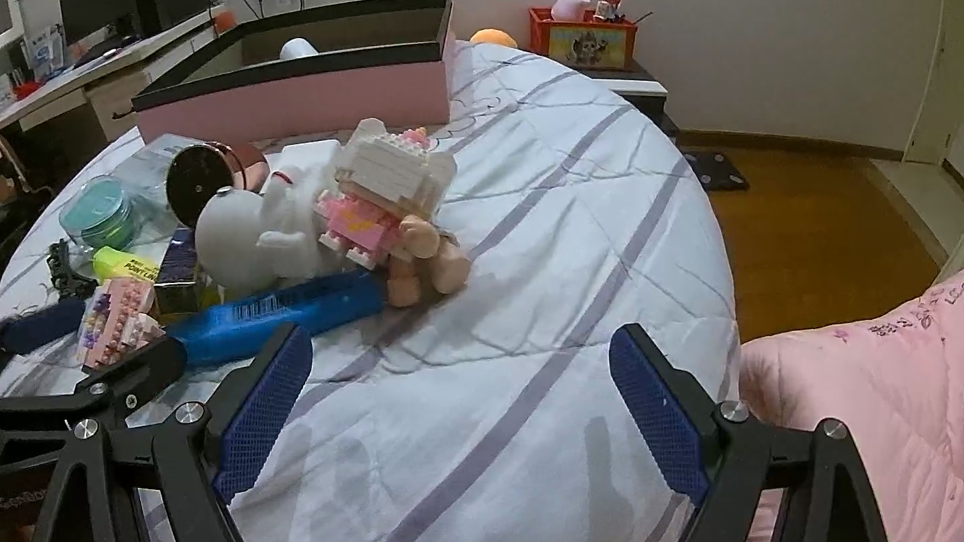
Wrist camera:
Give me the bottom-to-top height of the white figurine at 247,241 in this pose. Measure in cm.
4.2

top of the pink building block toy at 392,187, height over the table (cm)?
5.8

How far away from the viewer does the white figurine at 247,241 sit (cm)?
15.3

